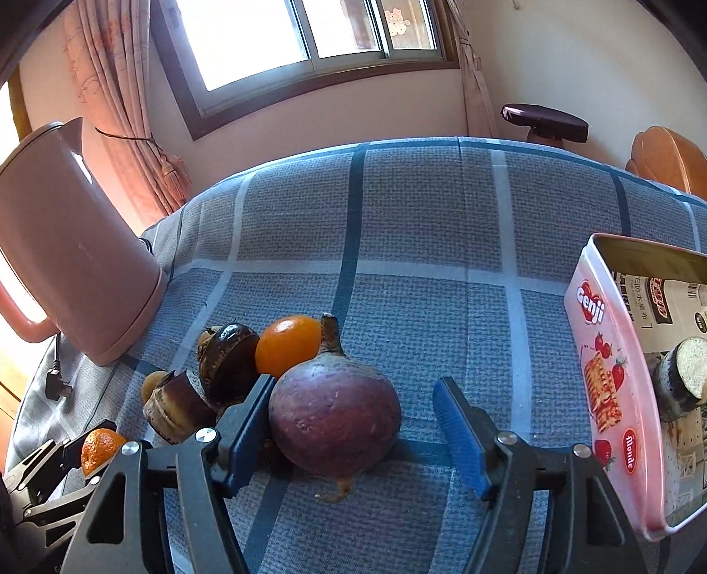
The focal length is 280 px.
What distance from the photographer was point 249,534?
82mm

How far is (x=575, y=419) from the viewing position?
0.292 ft

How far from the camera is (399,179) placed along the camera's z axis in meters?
0.185

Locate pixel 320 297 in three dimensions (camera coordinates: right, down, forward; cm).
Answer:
(-2.1, 0.6, 17.7)

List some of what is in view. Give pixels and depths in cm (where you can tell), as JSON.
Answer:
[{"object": "blue checked tablecloth", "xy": [425, 230], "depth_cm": 17.6}, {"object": "pink Genji tin", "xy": [620, 386]}]

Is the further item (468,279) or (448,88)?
(448,88)

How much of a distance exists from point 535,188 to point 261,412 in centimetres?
20.4

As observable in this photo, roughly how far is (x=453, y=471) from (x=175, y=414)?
13.0 centimetres

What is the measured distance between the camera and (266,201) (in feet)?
0.701

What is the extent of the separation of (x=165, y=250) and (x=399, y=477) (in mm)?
337

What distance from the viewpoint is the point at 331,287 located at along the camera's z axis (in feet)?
0.585

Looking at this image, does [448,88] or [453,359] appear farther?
[448,88]

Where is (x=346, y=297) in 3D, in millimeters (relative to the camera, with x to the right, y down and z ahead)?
(-4, 6, 171)

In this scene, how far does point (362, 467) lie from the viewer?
0.270ft

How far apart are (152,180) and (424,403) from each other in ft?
2.904

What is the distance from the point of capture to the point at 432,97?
1428mm

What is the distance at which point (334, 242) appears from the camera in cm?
19.2

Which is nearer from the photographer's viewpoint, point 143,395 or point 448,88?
point 143,395
